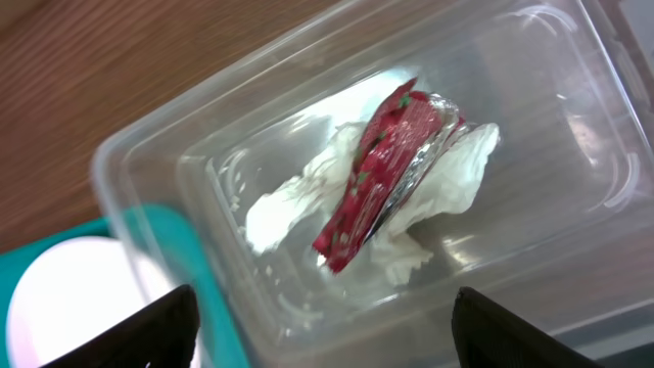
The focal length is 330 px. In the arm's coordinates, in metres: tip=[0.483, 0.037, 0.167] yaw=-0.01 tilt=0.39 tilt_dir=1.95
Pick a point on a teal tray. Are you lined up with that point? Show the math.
Teal tray: pixel (176, 235)
Going straight down, the gripper lands at: (352, 225)
Offset right in the image ≈ -0.145 m
Offset up in the image ≈ -0.020 m
Image right, in the arm's axes = (cos(yaw), sin(yaw)) = (cos(-0.01), sin(-0.01)) = (1.000, -0.010)
Image up, in the arm's axes = (-sin(yaw), cos(yaw)) = (0.010, 1.000)
Move = offset right · image right + offset up · image up = -0.145 · (1.000, -0.010) + (-0.020) · (0.010, 1.000) = (-0.145, -0.019) m
Goal = tip + move = (0.483, 0.037) + (-0.145, -0.019) = (0.338, 0.018) m
Length of the move = √((-0.145)² + (-0.019)²) = 0.146 m
Lined up (within 0.02 m)? 0.146 ≥ 0.02, so no
